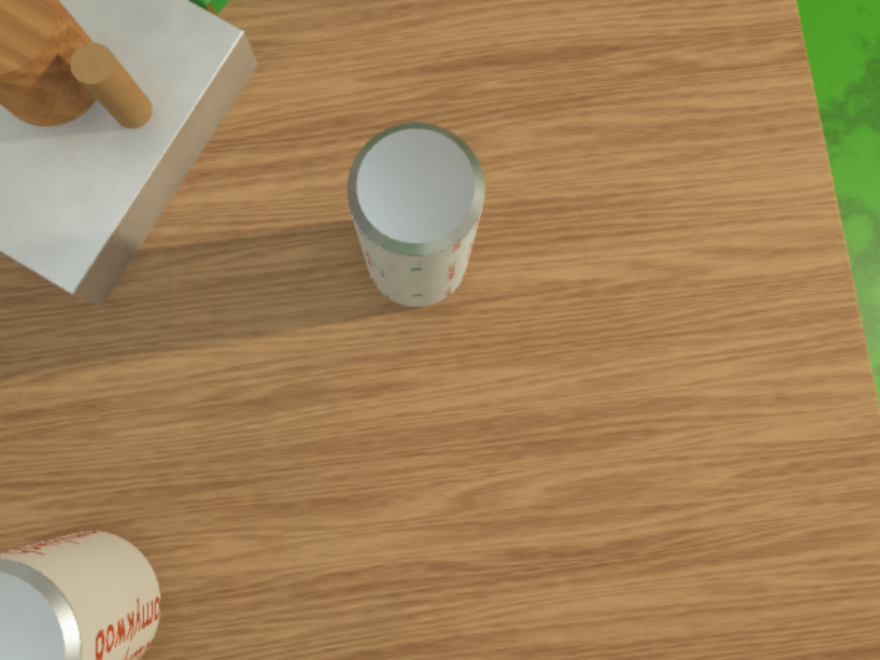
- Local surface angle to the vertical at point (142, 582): 0 degrees
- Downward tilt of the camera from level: 83 degrees
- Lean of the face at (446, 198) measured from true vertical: 90 degrees
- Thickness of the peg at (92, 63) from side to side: 0.02 m
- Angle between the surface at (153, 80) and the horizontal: 0 degrees
